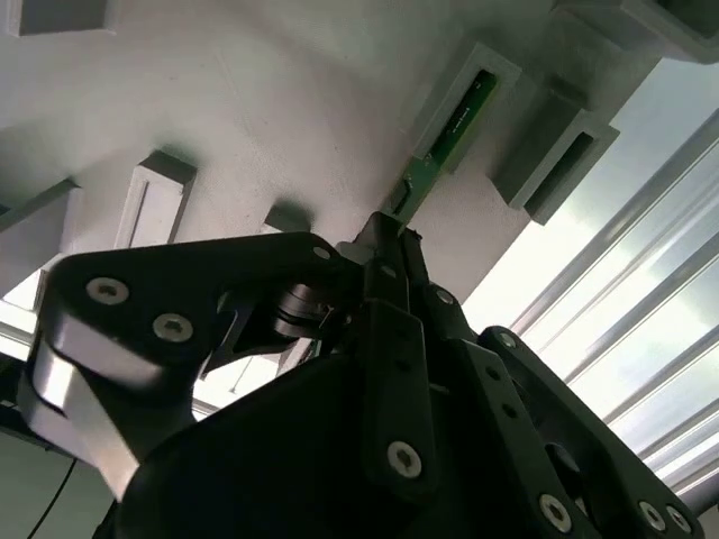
depth of pixel (431, 225)
Answer in inches.
6.7in

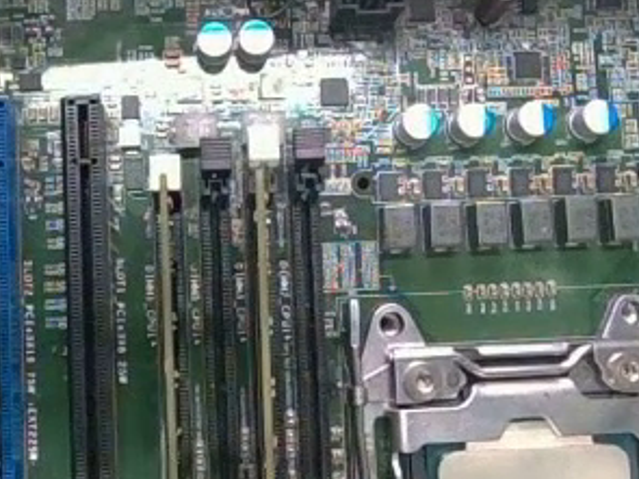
depth of pixel (380, 33)
Answer in inches.
8.0in

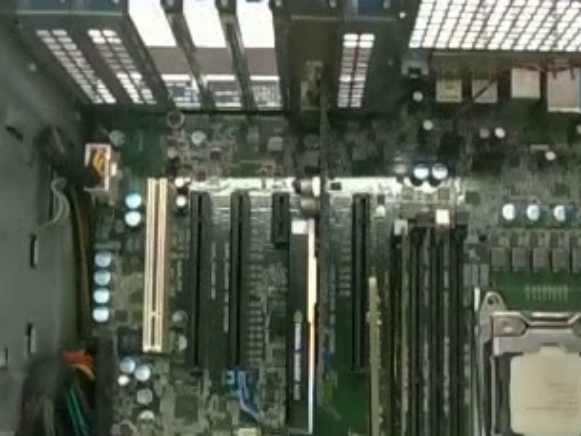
depth of pixel (380, 269)
Answer in inches.
15.1in

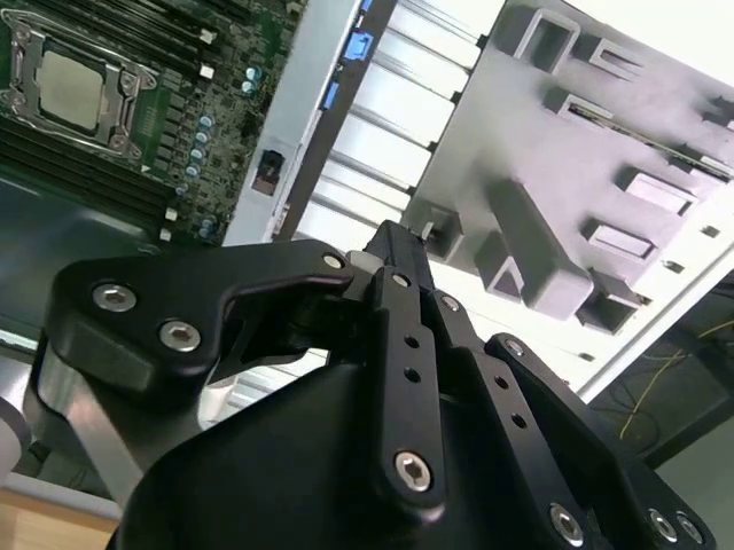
depth of pixel (680, 406)
Answer in inches.
63.2in

